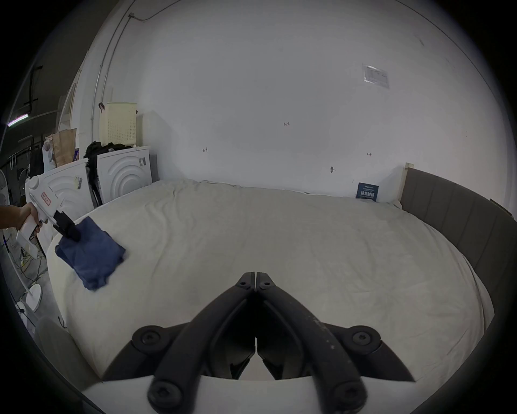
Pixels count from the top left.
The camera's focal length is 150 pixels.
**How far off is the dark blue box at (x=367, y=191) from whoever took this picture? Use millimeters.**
945 millimetres

